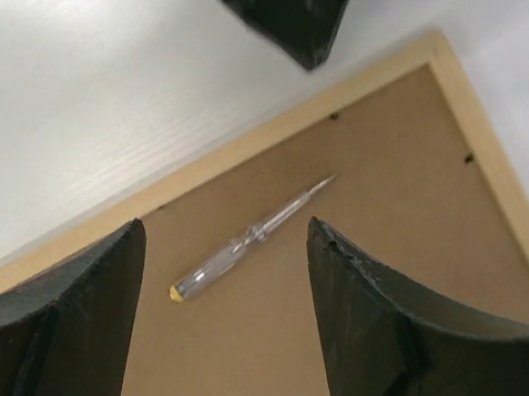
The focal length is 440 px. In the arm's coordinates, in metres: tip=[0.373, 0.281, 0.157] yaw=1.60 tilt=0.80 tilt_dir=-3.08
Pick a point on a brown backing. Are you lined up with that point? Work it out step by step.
Brown backing: pixel (226, 361)
Spot straight below the gripper: (235, 187)
Error right in the image ≈ -0.006 m
Error up in the image ≈ -0.120 m
Image right, in the arm's axes = (cos(yaw), sin(yaw)) = (cos(1.60), sin(1.60)) = (-0.029, 1.000)
Image up, in the arm's axes = (-sin(yaw), cos(yaw)) = (-1.000, -0.029)
Move = error right × image right + error up × image up = -0.006 × (-0.029, 1.000) + (-0.120) × (-1.000, -0.029) = (0.120, -0.003) m
Target = tip + move = (0.373, 0.281) + (0.120, -0.003) = (0.493, 0.278) m
Distance to move = √(0.120² + (-0.003)²) = 0.120 m
Lined up (within 0.02 m)? 0.120 ≥ 0.02, so no
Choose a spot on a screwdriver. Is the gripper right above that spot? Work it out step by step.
Screwdriver: pixel (184, 288)
Spot straight below the gripper: (235, 187)
Error right in the image ≈ -0.033 m
Error up in the image ≈ -0.069 m
Image right, in the arm's axes = (cos(yaw), sin(yaw)) = (cos(1.60), sin(1.60)) = (-0.029, 1.000)
Image up, in the arm's axes = (-sin(yaw), cos(yaw)) = (-1.000, -0.029)
Move = error right × image right + error up × image up = -0.033 × (-0.029, 1.000) + (-0.069) × (-1.000, -0.029) = (0.070, -0.031) m
Target = tip + move = (0.373, 0.281) + (0.070, -0.031) = (0.443, 0.250) m
Distance to move = √(0.070² + (-0.031)²) = 0.077 m
Lined up (within 0.02 m)? 0.077 ≥ 0.02, so no
